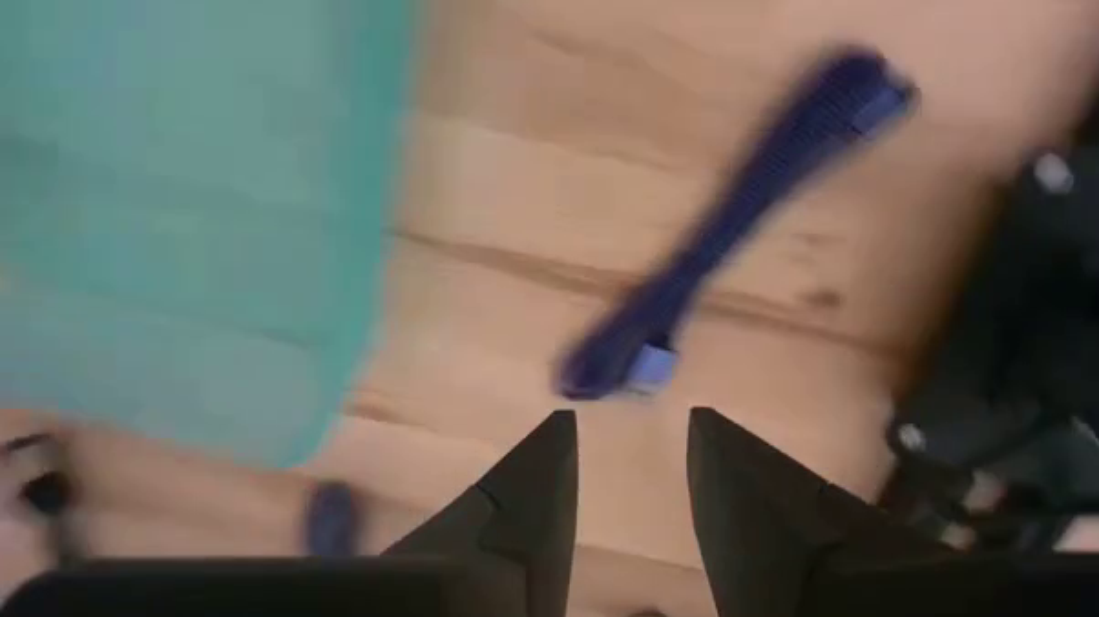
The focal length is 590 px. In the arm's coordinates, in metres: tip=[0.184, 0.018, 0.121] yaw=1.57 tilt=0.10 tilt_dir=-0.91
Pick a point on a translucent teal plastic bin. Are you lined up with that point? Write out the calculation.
Translucent teal plastic bin: pixel (201, 112)
Going straight down, the gripper lands at: (633, 241)
Offset right in the picture ~ -0.163 m
Offset up in the picture ~ 0.047 m
Picture right, in the arm's axes = (cos(yaw), sin(yaw)) = (cos(1.57), sin(1.57)) = (0.001, 1.000)
Picture up, in the arm's axes = (-sin(yaw), cos(yaw)) = (-1.000, 0.001)
Move = offset right * picture right + offset up * picture up = -0.163 * (0.001, 1.000) + 0.047 * (-1.000, 0.001) = (-0.047, -0.163) m
New position = tip + move = (0.184, 0.018) + (-0.047, -0.163) = (0.137, -0.145) m
Distance to move = sqrt((-0.047)**2 + (-0.163)**2) = 0.170 m
Lined up (within 0.02 m)? 0.170 >= 0.02, so no
